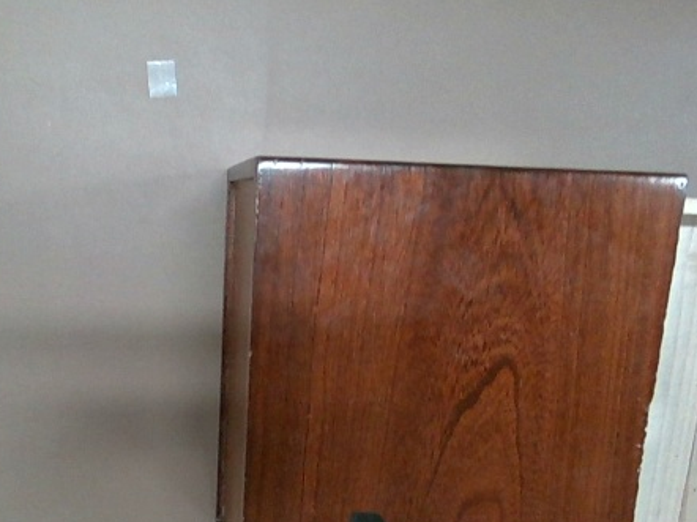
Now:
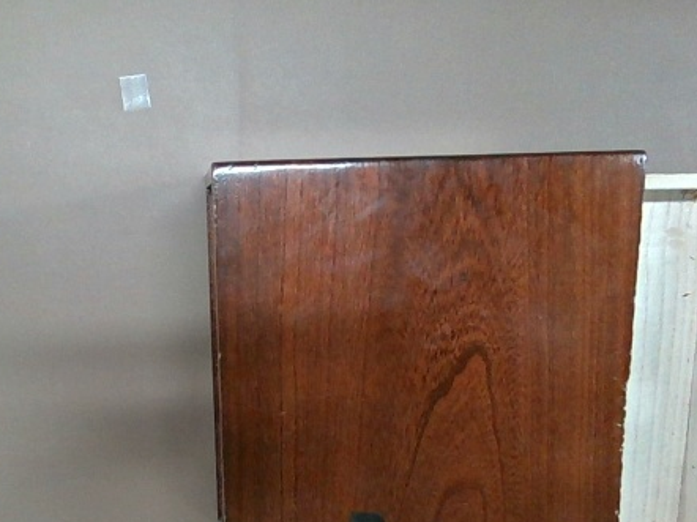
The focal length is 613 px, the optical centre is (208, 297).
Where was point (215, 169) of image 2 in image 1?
[259, 163]
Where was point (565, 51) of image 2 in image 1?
[592, 69]
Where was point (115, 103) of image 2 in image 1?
[141, 88]
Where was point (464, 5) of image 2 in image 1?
[497, 16]
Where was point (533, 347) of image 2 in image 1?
[562, 364]
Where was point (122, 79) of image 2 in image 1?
[149, 64]
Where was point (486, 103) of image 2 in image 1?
[512, 116]
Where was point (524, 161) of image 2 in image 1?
[568, 177]
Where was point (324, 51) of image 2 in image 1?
[355, 51]
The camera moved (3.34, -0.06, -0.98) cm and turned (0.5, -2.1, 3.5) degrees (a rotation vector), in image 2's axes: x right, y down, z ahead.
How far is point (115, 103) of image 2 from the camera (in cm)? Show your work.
Match in image 1: (141, 88)
Lens distortion: small
Corrected for the turn = (141, 88) rotated by (-0.5, 2.1, -3.5) degrees = (151, 98)
Parallax in x = 151 - 115 = 36 px
Pixels from centre = 151 - 208 = -57 px
Depth = (focal length * move right - pixels from centre * move ahead) / parallax = (613 * 3.34 - (-57) * (-0.98)) / 36 = (2047.42 - 55.86) / 36 = 1991.56 / 36 = 55.3 cm
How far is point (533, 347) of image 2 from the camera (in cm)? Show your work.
Match in image 1: (562, 364)
Lens distortion: small
Corrected for the turn = (562, 364) rotated by (-0.5, 2.1, -3.5) degrees = (597, 348)
Parallax in x = 597 - 533 = 64 px
Pixels from centre = 597 - 208 = 389 px
Depth = (focal length * move right - pixels from centre * move ahead) / parallax = (613 * 3.34 - 389 * (-0.98)) / 64 = (2047.42 - (-381.22)) / 64 = 2428.64 / 64 = 37.9 cm
